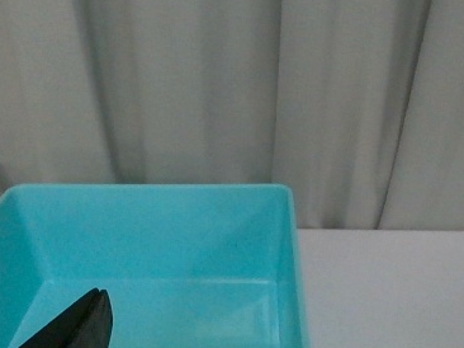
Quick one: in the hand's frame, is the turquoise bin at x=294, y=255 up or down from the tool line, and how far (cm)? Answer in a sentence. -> Move 14.6 centimeters down.
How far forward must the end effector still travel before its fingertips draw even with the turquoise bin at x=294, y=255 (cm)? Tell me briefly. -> 20.0 centimeters forward.
